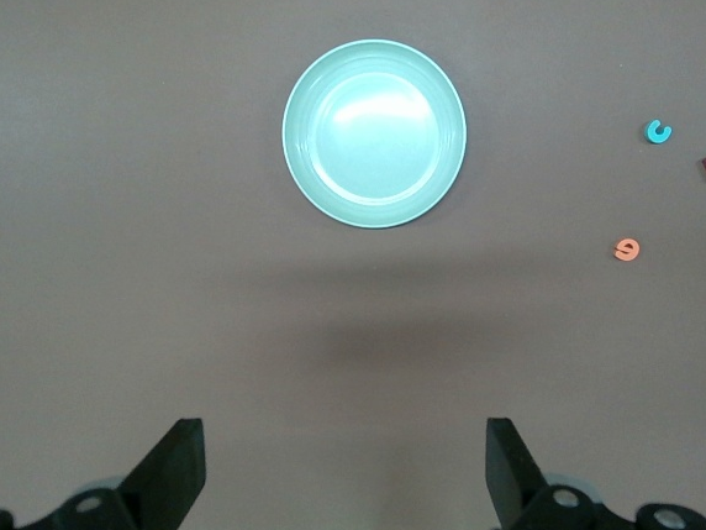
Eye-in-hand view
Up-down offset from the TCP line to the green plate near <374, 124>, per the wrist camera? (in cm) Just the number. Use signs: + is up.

16.6

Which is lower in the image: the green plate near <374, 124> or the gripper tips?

the gripper tips

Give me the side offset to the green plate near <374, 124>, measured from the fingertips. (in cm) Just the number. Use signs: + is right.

0.7

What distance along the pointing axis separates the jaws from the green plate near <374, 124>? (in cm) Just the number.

38.1

